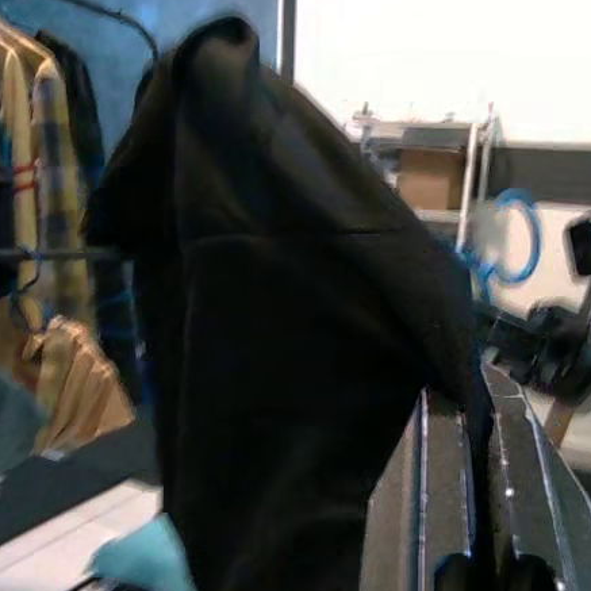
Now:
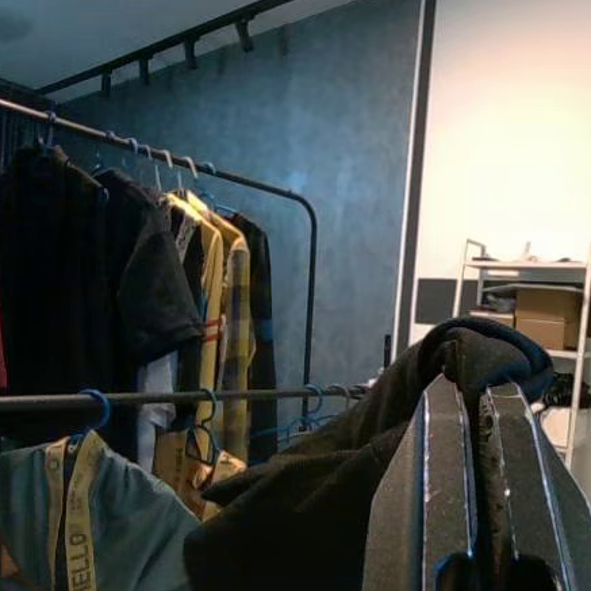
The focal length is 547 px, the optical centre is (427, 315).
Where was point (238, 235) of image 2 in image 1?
[44, 59]
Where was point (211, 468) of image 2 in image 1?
[43, 338]
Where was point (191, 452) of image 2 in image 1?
[17, 322]
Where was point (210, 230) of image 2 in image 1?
[2, 49]
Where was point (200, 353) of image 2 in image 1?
[11, 205]
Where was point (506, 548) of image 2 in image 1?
on the gripper
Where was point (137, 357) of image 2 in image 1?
out of view
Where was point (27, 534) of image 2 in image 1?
out of view
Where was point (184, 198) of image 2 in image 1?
out of view
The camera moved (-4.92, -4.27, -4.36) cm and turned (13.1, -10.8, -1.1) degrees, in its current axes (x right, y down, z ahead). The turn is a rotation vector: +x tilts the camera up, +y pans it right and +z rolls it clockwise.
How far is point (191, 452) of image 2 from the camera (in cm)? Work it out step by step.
Match in image 1: (17, 322)
Lens distortion: too large to triangulate
Estimated depth: about 91.6 cm
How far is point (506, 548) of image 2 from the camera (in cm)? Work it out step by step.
Match in image 1: it moves with the camera, so can't triangulate
Estimated depth: about 6.3 cm
